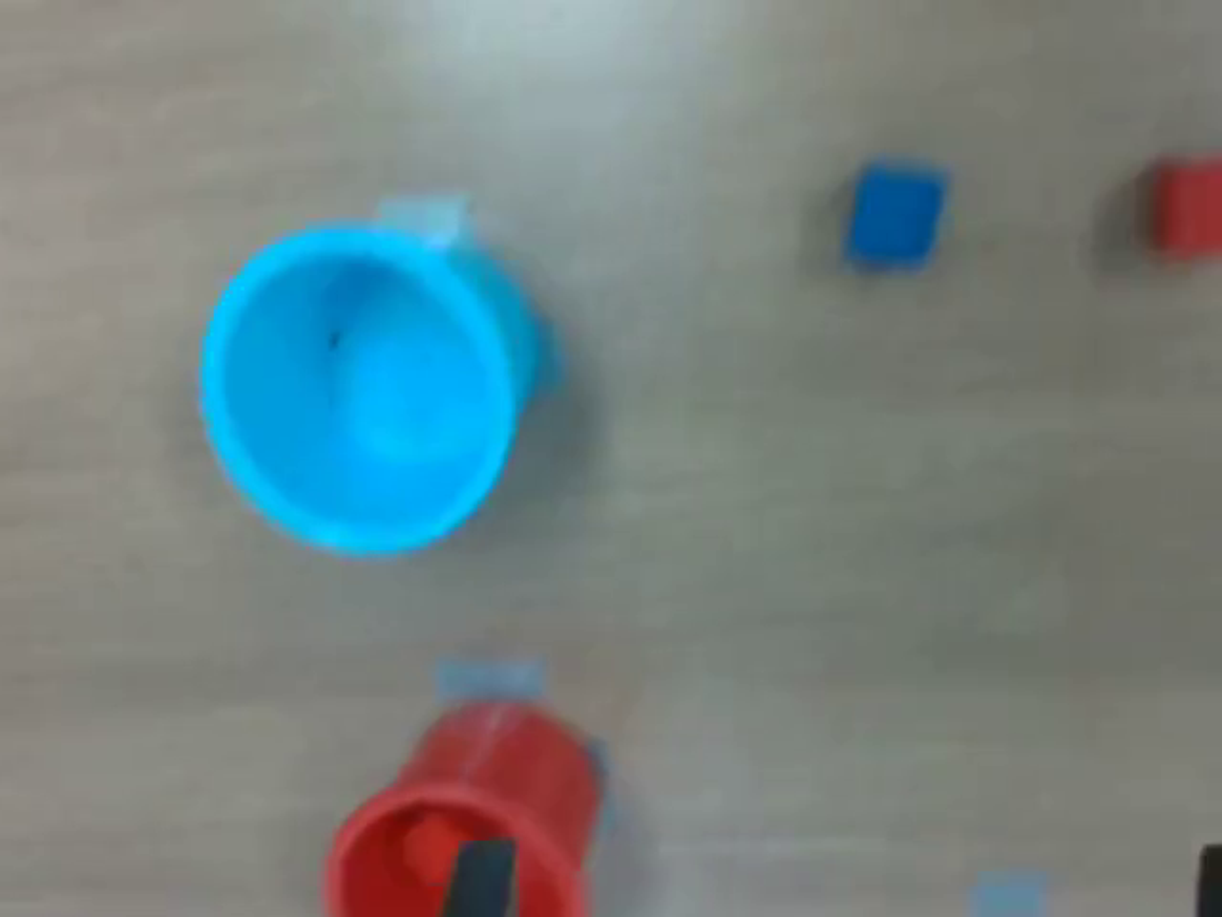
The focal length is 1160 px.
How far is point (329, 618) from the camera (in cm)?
46.8
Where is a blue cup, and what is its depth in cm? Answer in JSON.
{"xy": [363, 392], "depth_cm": 42.9}
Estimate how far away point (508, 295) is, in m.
0.390
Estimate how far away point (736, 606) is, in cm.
43.9
